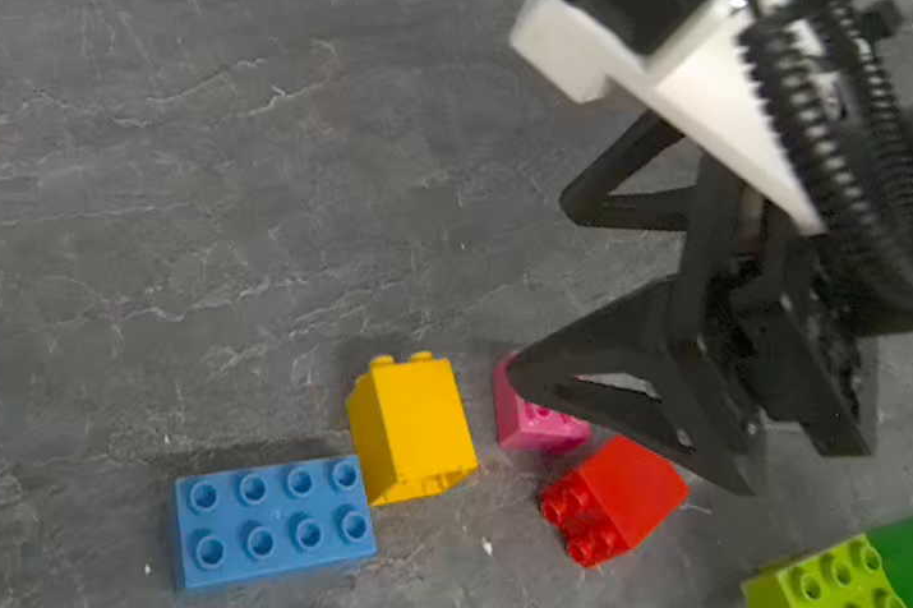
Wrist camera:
Where is the lime green brick seen at (820,595) relative to the blue brick seen at (276,520) in the image, left or right?
Answer: right
If the yellow brick seen at (404,404) is your reference, is the blue brick seen at (276,520) up or down in this image?
Answer: down
The lime green brick seen at (820,595) is the destination. Which way should the yellow brick seen at (404,404) be pushed: left or right?
Answer: right
Which way in the image, up or down, should the robot move the yellow brick seen at (404,404) to put it at the lime green brick seen at (820,595)?
Answer: down
